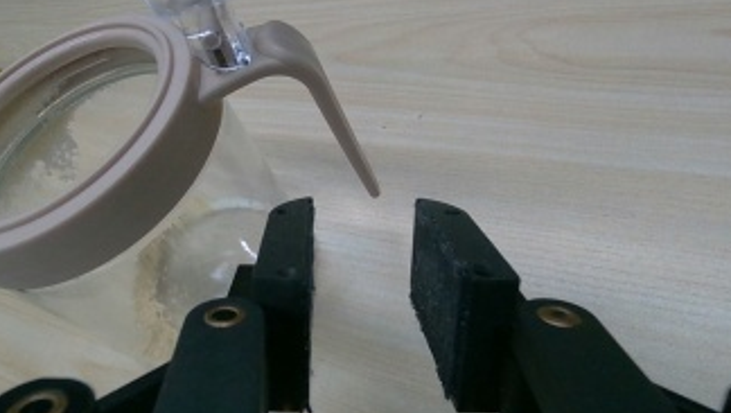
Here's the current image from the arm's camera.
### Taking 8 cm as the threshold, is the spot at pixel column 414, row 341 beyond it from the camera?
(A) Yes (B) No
A

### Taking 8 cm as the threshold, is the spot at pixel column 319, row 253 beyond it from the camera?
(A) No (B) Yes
B

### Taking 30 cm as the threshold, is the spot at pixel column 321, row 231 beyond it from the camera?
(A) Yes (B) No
B

